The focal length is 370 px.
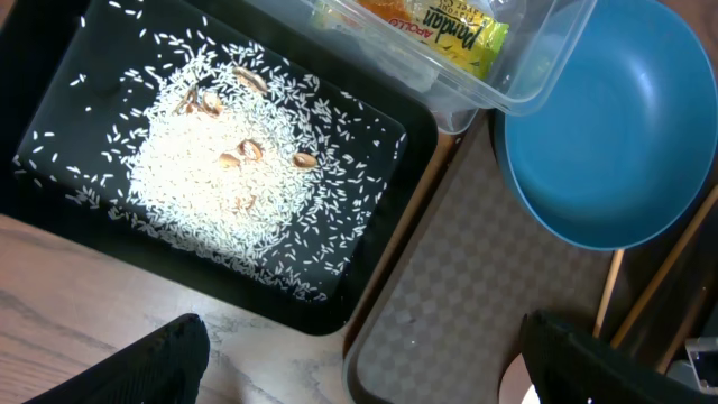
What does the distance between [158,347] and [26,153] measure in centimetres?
27.0

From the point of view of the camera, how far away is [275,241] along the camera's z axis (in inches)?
11.45

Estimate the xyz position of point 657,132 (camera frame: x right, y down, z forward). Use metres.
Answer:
(0.272, -0.064, 0.331)

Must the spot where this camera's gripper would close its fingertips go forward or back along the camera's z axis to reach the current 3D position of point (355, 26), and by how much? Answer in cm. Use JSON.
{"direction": "forward", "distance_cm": 10.8}

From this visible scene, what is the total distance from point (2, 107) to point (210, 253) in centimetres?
15.9

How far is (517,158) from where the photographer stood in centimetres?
32.4

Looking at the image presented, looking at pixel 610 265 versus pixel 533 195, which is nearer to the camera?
pixel 533 195

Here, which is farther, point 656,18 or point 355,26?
point 656,18

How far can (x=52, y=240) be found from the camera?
10.34 inches

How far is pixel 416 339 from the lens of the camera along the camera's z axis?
326 millimetres

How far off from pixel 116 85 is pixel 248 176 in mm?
112

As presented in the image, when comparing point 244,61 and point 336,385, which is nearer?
point 244,61

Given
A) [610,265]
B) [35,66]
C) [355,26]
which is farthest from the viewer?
[610,265]

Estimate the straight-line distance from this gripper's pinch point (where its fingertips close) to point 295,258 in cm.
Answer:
20.8

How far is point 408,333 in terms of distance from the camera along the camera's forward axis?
324 millimetres

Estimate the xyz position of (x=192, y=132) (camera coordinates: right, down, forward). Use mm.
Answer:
(-126, -52, 271)

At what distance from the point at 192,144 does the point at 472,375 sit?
318mm

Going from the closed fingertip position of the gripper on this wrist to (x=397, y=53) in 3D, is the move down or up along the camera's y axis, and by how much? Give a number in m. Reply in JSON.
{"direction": "up", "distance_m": 0.132}

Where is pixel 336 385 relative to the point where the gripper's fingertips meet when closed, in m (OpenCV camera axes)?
(-0.021, 0.126, 0.222)

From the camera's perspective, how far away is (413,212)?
315 mm

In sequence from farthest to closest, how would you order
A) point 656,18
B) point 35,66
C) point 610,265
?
point 610,265, point 656,18, point 35,66

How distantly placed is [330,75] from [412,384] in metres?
0.277

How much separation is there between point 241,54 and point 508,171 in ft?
0.726

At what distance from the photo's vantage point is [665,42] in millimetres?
304

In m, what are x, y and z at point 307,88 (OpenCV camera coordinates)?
(-0.042, -0.090, 0.285)

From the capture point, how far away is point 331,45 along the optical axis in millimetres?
267

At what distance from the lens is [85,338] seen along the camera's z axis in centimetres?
27.4
